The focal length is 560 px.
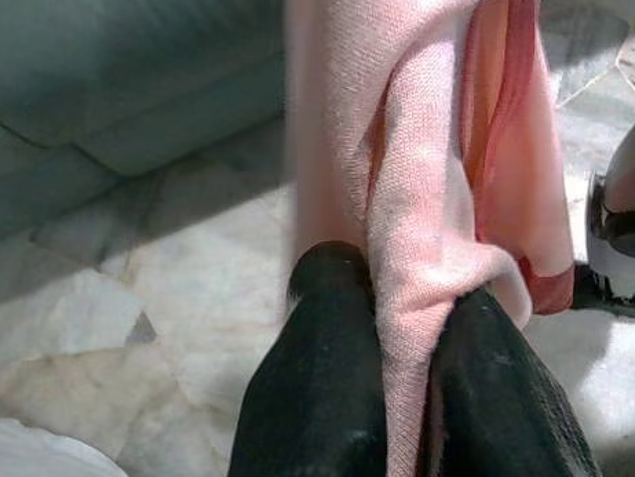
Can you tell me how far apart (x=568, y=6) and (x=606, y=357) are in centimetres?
55.0

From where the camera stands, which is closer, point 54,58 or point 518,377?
point 518,377

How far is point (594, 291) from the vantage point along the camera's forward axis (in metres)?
0.685

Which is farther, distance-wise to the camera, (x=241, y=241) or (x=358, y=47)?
(x=241, y=241)

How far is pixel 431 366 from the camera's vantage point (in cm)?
6.7

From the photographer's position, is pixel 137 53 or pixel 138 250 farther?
pixel 138 250

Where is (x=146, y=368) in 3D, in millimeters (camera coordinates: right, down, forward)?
(-263, 201, 873)

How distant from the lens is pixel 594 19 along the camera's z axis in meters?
0.847

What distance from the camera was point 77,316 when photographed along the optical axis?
92.8 cm

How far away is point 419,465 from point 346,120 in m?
0.046

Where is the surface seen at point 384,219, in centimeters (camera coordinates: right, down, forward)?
(0.9, -0.2, 7.1)

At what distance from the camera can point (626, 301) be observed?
681 millimetres

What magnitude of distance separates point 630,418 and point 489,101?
2.343 ft

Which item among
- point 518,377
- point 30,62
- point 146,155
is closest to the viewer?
point 518,377

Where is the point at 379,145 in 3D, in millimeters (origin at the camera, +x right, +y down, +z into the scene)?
(9, -13, 76)

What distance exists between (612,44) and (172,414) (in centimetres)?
87.5

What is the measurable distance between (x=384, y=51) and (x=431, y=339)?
1.47 inches

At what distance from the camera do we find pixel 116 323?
90.7cm

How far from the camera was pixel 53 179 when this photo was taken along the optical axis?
79.5 centimetres

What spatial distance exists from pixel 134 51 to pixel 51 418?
60.4 centimetres

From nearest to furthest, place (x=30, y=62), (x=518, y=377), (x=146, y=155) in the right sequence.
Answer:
(x=518, y=377), (x=30, y=62), (x=146, y=155)

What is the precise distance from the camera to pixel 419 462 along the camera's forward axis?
0.068m

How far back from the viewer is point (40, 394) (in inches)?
35.74
